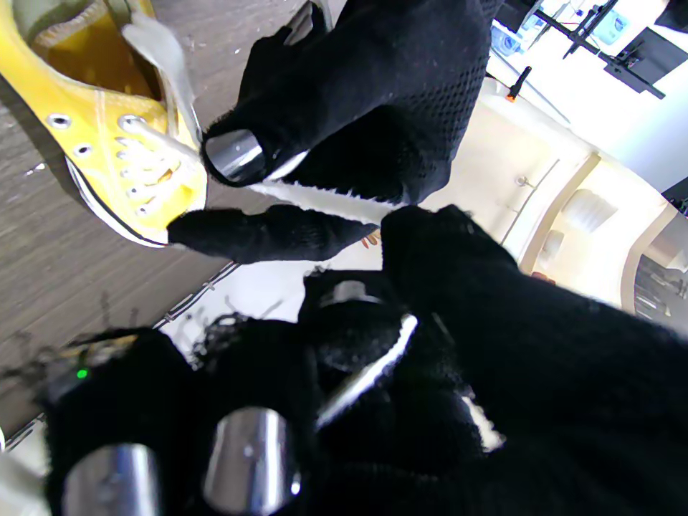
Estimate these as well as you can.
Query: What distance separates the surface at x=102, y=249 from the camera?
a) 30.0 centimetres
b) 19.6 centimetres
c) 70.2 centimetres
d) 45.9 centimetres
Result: a)
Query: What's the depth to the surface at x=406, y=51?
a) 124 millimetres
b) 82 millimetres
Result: a)
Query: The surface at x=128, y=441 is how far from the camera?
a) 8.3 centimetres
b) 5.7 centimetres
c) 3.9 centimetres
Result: b)
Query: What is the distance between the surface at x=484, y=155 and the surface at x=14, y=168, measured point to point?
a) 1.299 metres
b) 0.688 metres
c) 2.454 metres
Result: b)
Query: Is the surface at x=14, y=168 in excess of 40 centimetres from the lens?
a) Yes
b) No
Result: b)
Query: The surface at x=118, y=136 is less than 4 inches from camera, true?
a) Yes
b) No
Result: b)
